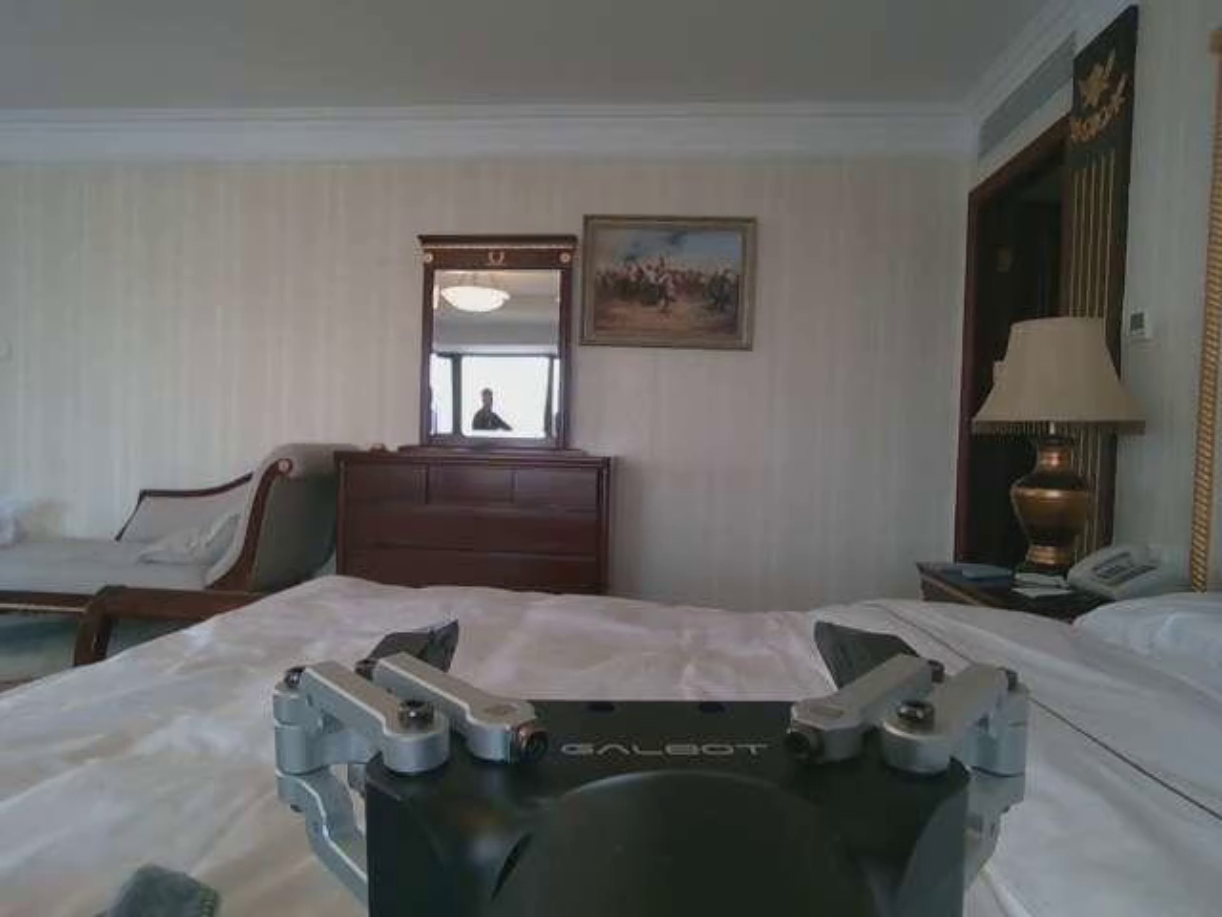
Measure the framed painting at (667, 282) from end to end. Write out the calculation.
True size ≈ 79.3 cm
Edge pixels: (582, 280), (752, 284)
Size in the image = √((752 - 582)² + (284 - 280)²) = 170 px
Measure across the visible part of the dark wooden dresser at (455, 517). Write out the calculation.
True size ≈ 114.0 cm
Edge pixels: (338, 513), (607, 523)
Size in the image = √((607 - 338)² + (523 - 513)²) = 269 px
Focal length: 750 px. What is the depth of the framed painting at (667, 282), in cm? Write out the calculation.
Distance = focal length × true size / size in the image = 750 × 79.3 / 170 = 349.9 cm
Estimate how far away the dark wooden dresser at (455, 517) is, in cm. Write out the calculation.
Distance = focal length × true size / size in the image = 750 × 114.0 / 269 = 317.8 cm
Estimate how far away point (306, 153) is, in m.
3.610
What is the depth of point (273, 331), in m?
3.652
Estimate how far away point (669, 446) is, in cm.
352.6
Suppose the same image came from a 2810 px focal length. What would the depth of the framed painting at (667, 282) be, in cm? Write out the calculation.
Distance = focal length × true size / size in the image = 2810 × 79.3 / 170 = 1310.8 cm
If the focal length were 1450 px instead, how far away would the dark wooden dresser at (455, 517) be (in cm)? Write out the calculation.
Distance = focal length × true size / size in the image = 1450 × 114.0 / 269 = 614.5 cm
